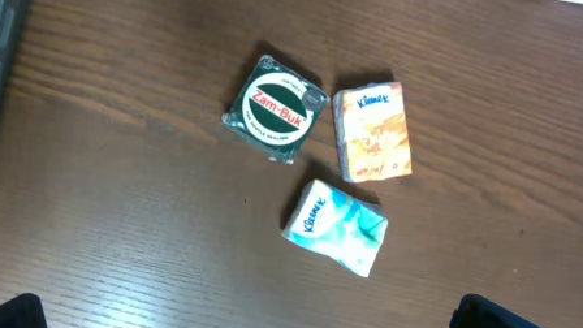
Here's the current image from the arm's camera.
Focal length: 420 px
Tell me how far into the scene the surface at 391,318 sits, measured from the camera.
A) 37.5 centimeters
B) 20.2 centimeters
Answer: A)
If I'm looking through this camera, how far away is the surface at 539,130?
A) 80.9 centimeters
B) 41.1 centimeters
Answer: B)
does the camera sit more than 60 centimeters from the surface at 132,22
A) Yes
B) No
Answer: B)
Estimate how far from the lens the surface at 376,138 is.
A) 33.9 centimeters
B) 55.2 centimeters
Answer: A)
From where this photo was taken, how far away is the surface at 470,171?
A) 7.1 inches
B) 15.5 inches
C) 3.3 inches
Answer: B)
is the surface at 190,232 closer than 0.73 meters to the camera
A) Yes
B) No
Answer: A)
